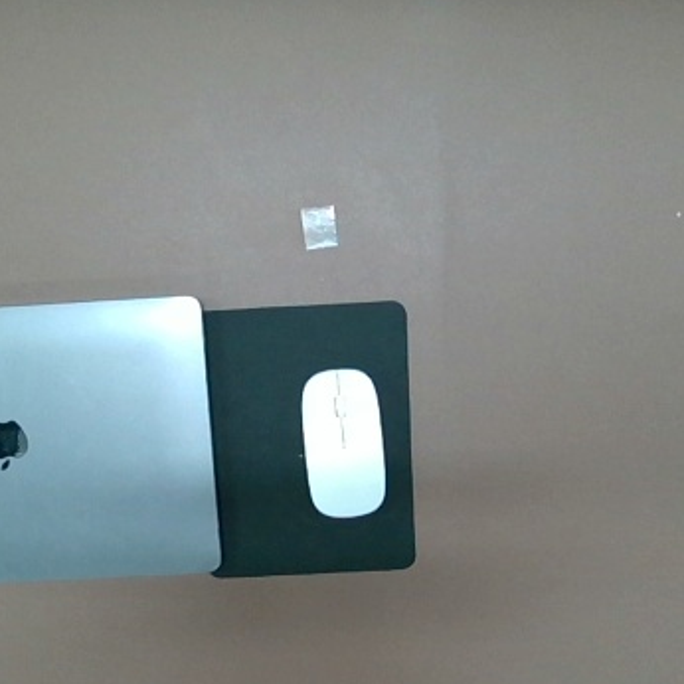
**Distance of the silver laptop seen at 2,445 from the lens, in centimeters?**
57.7 cm

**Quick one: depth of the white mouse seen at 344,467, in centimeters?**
58.7 cm

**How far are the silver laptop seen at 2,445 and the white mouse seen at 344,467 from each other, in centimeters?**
25.9 cm

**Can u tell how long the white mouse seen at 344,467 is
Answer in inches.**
4.5 in

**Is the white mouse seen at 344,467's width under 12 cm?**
yes

